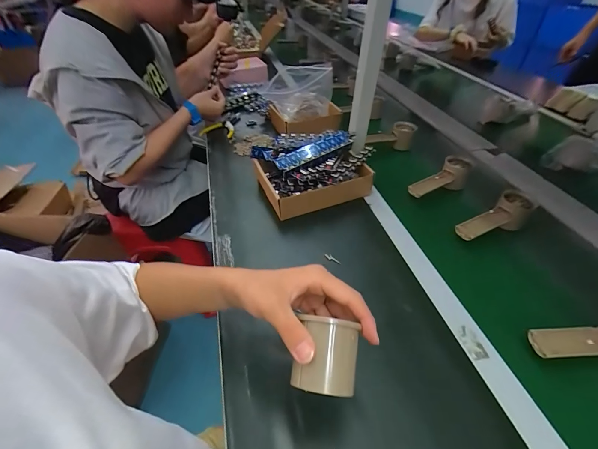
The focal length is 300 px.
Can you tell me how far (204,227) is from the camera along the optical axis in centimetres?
91.0

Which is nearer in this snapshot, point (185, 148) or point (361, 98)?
point (361, 98)

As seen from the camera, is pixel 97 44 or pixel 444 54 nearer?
pixel 97 44

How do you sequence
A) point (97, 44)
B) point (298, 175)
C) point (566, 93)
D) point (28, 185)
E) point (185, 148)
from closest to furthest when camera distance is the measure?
point (298, 175) → point (97, 44) → point (185, 148) → point (566, 93) → point (28, 185)

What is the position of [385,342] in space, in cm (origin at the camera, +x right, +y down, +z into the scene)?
(11.5, 15.7, 39.5)

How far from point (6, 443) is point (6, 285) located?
0.111m

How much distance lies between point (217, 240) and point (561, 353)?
1.646 feet

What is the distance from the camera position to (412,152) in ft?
2.501

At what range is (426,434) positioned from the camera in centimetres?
34.4

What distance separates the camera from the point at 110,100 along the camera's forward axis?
23.82 inches

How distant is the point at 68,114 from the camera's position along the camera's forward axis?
59.0 centimetres

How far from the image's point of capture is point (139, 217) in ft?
2.844

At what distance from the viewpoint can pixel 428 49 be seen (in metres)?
1.612

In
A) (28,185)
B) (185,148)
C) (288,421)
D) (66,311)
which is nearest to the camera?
(66,311)

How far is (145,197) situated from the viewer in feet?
2.751

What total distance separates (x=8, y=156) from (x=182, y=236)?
1.242 meters

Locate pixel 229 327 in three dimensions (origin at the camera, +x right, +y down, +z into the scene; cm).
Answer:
(-9.5, 14.1, 40.6)

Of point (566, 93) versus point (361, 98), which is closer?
point (361, 98)

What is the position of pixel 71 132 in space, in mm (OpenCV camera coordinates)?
(-477, -194, 623)

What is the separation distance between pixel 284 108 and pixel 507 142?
0.814 metres

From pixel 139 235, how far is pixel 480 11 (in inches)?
81.01

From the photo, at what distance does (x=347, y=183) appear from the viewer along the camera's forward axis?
55.5 cm

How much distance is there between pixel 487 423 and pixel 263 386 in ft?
0.858
